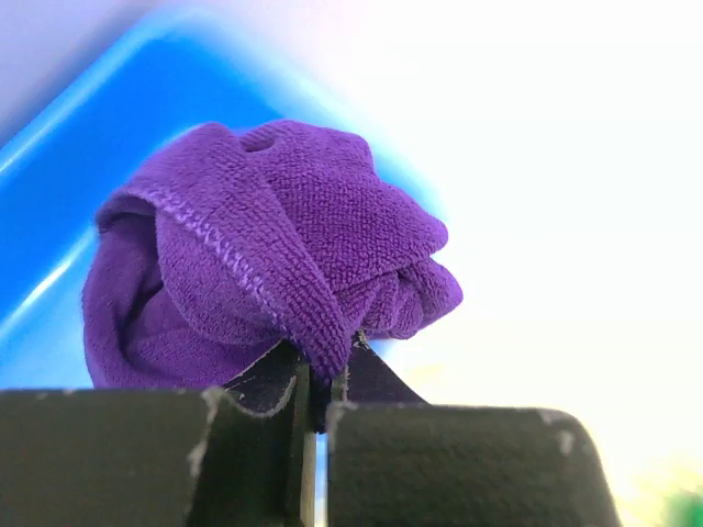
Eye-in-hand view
From where the picture was taken, the surface at (x=81, y=432) is about 3.2 cm away.
The range from the camera to the surface at (x=154, y=280) is 14.8 cm.
From the look of it, the surface at (x=533, y=83) is 35.9 cm from the camera.
The distance between the lens and the surface at (x=227, y=217) is 10.9 cm.
The distance between the lens and the surface at (x=481, y=289) is 52.8 cm.
The distance between the camera and the surface at (x=75, y=246) comes out to 37.8 cm.
